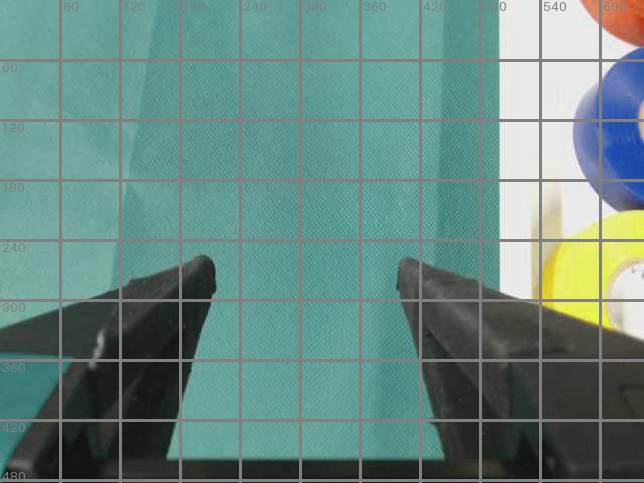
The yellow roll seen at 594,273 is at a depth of 25.0 cm.
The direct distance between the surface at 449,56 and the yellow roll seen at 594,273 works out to 11.1 cm.
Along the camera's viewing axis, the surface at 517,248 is 22.4 cm out.
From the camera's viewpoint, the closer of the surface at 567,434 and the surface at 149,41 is the surface at 567,434.
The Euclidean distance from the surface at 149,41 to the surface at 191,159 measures 5.5 cm.
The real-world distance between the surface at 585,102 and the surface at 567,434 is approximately 23.3 cm.
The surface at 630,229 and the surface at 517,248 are 6.2 cm apart.
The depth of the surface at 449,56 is 28.5 cm.
